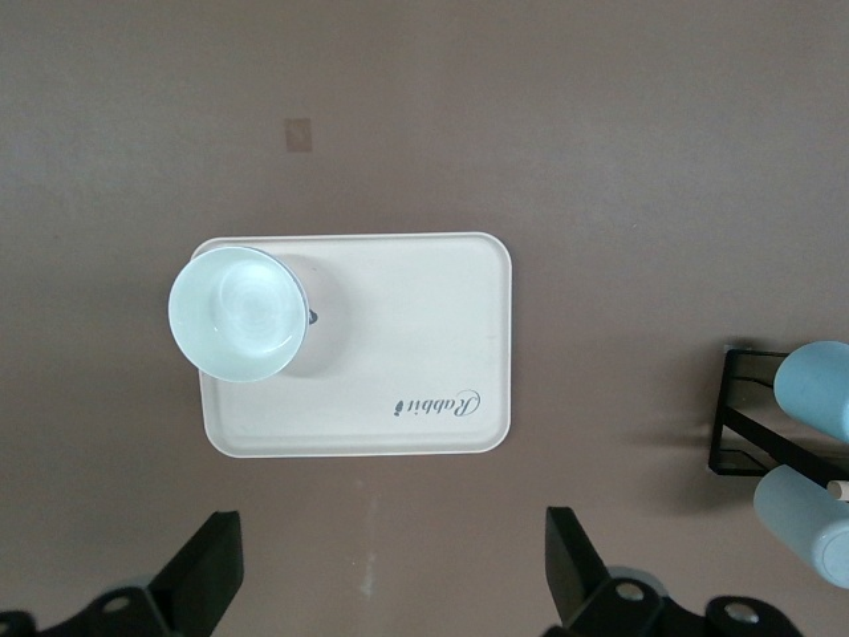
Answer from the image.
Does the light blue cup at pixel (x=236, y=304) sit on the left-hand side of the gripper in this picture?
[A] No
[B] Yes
[B]
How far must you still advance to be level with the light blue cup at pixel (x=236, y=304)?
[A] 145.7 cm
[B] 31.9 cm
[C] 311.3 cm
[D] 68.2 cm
[B]
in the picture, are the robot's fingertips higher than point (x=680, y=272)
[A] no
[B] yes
[A]
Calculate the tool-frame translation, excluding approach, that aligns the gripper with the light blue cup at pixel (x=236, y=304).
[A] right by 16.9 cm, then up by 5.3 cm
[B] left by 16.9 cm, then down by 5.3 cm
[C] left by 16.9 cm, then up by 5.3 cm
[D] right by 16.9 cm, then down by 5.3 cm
[C]
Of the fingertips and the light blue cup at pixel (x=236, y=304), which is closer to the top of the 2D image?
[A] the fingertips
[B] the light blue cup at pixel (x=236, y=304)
[B]
